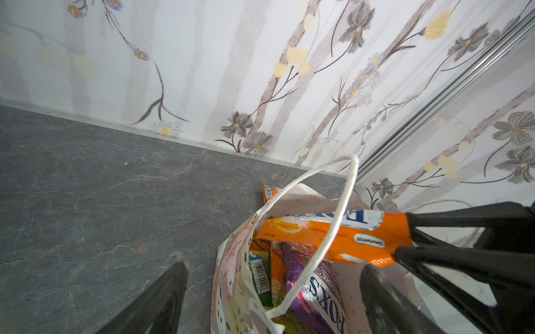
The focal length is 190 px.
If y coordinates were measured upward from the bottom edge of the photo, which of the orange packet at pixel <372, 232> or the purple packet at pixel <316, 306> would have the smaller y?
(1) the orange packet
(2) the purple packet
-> (2) the purple packet
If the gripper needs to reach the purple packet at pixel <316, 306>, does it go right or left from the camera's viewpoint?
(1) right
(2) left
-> (1) right
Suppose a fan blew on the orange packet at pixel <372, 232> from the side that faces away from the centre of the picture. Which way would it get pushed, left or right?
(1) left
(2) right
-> (1) left
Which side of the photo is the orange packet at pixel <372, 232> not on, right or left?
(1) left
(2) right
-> (1) left
